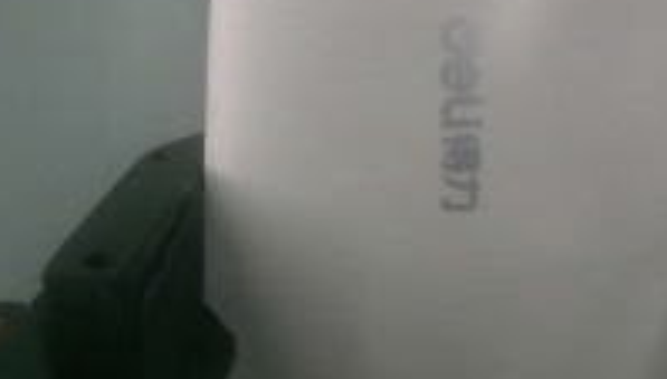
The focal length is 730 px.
What is the direct line distance between the surface at column 524, row 316 and the surface at column 454, row 189?
(A) 0.017 m
(B) 0.034 m
(A)
The surface at column 303, row 85 and the eraser at column 450, row 139: distance?
0.019 m
Along the viewing direction, how far away is the surface at column 390, row 316?
(A) 0.034 m
(B) 0.054 m
(C) 0.021 m
(D) 0.087 m
(D)
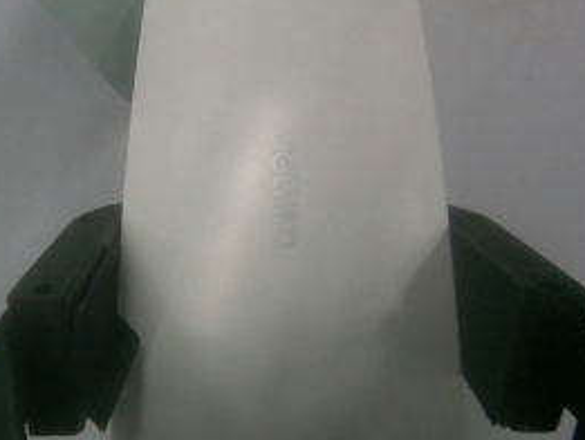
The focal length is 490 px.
What is the direct line distance between the surface at column 240, row 209 and the eraser at column 281, row 196?
0.008 m
The surface at column 48, row 389 and the surface at column 422, row 203: distance?
(A) 0.043 m
(B) 0.067 m
(B)
Along the viewing direction, how far away is the eraser at column 281, row 196?
(A) 0.043 m
(B) 0.062 m
(C) 0.088 m
(D) 0.124 m
(C)
